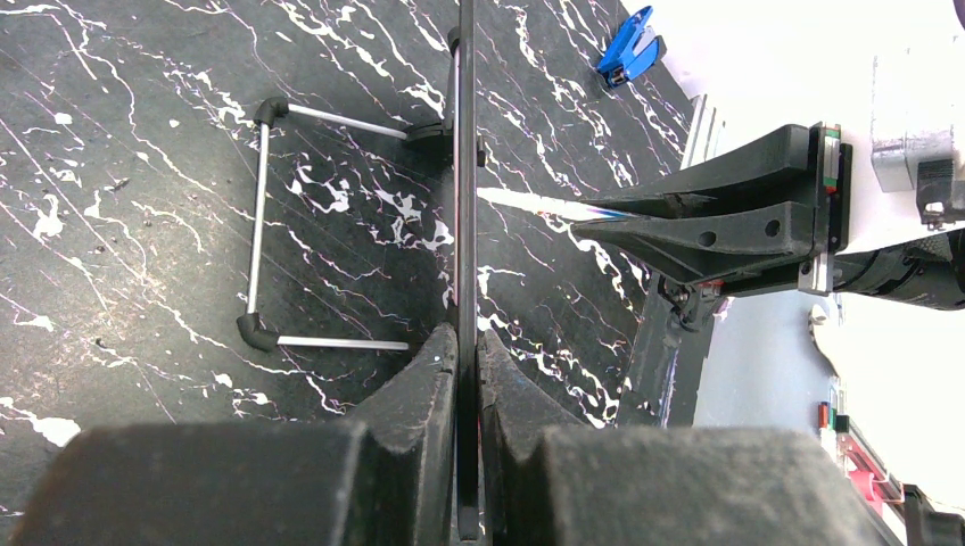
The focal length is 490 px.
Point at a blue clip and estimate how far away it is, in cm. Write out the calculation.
Position in the image: (637, 48)
Endpoints: (618, 31), (647, 67)
Size in pixels = sqrt((647 - 618)^2 + (67 - 31)^2) = 46 px
Actual size ≈ 5.8 cm
Distance = focal length * actual size / size in pixels = 490 * 5.8 / 46 = 61.8 cm
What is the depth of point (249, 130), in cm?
30.0
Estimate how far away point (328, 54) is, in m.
0.347
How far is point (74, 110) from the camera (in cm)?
24.5
